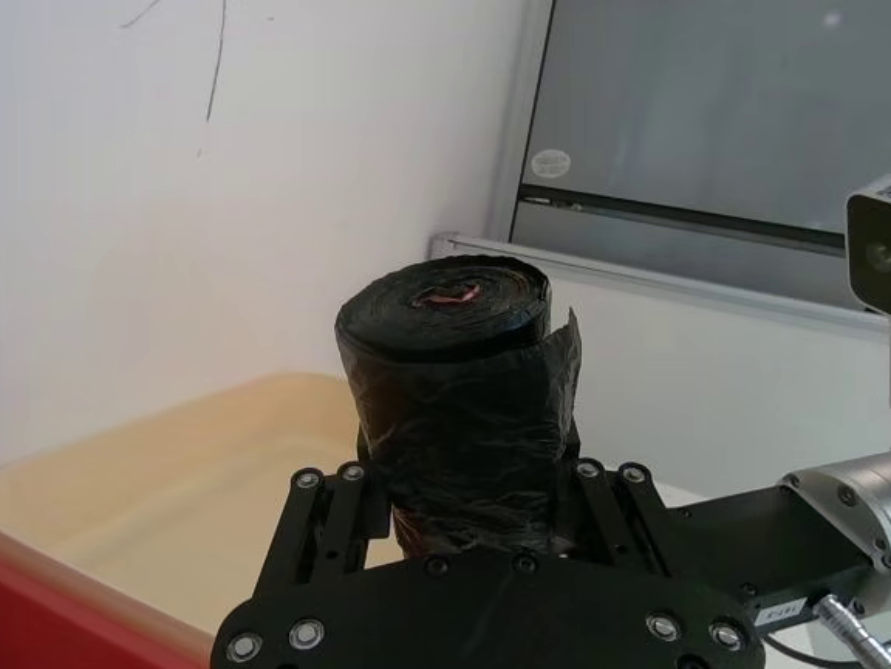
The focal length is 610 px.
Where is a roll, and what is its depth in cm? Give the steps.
Position in the image: (455, 403)
Edges: (356, 407), (573, 402)
Size in the image = √((573 − 356)² + (407 − 402)²) = 217 px
Actual size ≈ 5.5 cm
Distance from the camera = focal length × actual size ÷ size in the image = 610 × 5.5 ÷ 217 = 15.5 cm
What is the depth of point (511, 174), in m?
1.04
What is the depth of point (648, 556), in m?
0.14
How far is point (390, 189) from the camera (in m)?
0.72
